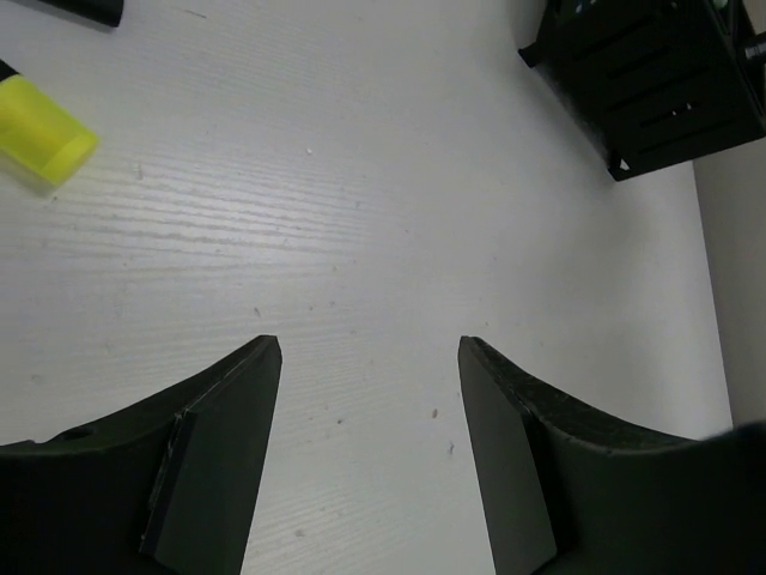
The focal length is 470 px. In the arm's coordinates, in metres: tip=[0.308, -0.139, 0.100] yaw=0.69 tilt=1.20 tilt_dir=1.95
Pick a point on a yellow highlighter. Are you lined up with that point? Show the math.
Yellow highlighter: at (41, 137)
Spot straight below the gripper: (252, 361)
Offset right in the image ≈ -0.091 m
Offset up in the image ≈ 0.077 m
Image right, in the arm's axes = (cos(yaw), sin(yaw)) = (cos(0.69), sin(0.69)) = (0.771, 0.637)
Image up, in the arm's axes = (-sin(yaw), cos(yaw)) = (-0.637, 0.771)
Move = offset right * image right + offset up * image up = -0.091 * (0.771, 0.637) + 0.077 * (-0.637, 0.771) = (-0.119, 0.001) m
New position = tip + move = (0.308, -0.139) + (-0.119, 0.001) = (0.189, -0.138) m
Distance to move = sqrt((-0.119)^2 + 0.001^2) = 0.119 m
Lined up (within 0.02 m)? 0.119 >= 0.02, so no
